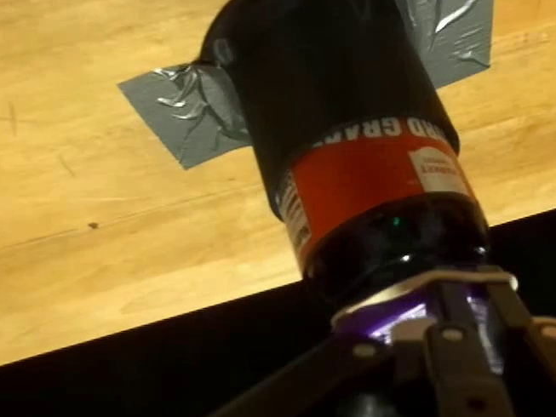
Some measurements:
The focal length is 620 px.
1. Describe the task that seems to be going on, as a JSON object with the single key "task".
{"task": "moving a dark bottle into or out of a black holder with a gripper"}
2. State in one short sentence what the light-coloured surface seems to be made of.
It seems to be made of wood.
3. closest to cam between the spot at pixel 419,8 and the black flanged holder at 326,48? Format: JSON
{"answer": "black flanged holder at 326,48"}
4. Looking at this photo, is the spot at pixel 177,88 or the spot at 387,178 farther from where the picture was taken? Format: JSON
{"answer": "spot at pixel 177,88"}
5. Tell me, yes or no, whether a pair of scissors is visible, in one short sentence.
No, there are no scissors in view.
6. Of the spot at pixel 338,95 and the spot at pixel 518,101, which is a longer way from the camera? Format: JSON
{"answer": "spot at pixel 518,101"}
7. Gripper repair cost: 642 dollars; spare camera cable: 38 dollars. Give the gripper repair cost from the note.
642 dollars
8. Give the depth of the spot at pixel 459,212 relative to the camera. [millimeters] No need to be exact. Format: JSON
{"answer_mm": 202}
